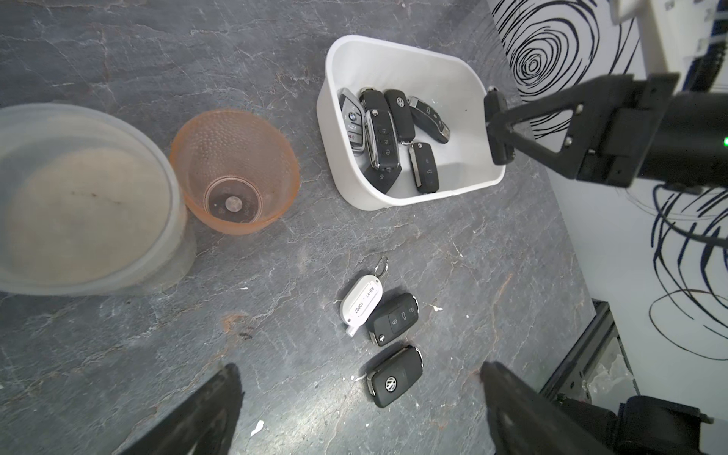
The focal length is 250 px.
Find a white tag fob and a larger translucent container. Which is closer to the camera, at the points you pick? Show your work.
White tag fob: pixel (362, 300), depth ≈ 25.8 cm
Larger translucent container: pixel (78, 197), depth ≈ 9.0 cm
Compare the depths: 9.0 < 25.8
Closer to the camera: larger translucent container
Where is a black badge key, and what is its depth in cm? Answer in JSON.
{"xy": [394, 376], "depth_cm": 25.5}
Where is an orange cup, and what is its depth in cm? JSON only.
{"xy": [234, 173], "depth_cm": 22.7}
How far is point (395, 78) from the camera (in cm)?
32.3
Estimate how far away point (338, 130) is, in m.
0.230
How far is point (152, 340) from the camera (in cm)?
18.5
